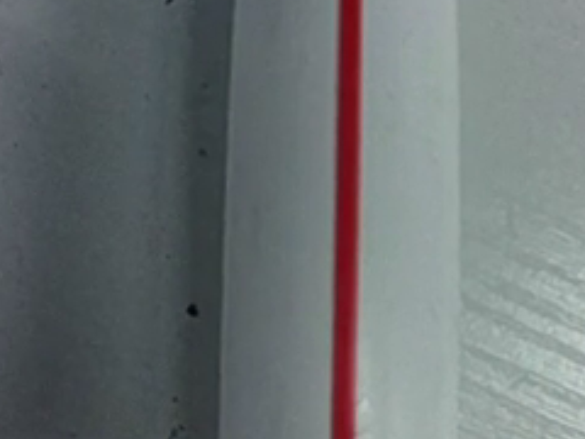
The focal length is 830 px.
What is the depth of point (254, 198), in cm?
9.4
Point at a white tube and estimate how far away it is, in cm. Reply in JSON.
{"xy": [279, 286], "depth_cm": 9.0}
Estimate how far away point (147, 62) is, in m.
0.104
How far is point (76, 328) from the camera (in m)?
0.100
